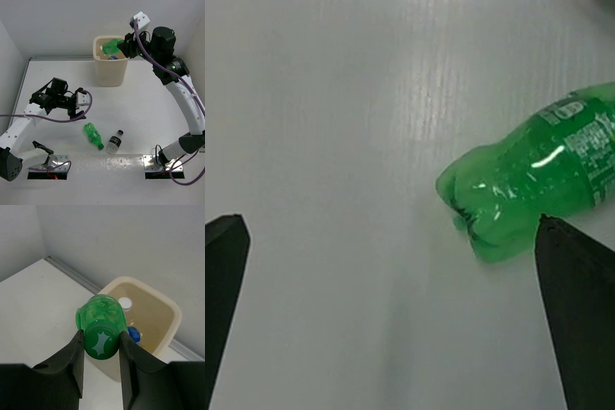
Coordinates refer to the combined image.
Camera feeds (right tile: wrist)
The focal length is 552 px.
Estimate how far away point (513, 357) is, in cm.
33.0
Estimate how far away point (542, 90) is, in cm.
33.6
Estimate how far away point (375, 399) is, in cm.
34.0
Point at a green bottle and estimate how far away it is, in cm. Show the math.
Position in the image: (575, 163)
Edges: (553, 103), (609, 198)
Apparent size = sqrt((609 - 553)**2 + (198 - 103)**2) = 110 px
Physical size ~ 5.9 cm
Distance = focal length * physical size / apparent size = 552 * 5.9 / 110 = 29.6 cm
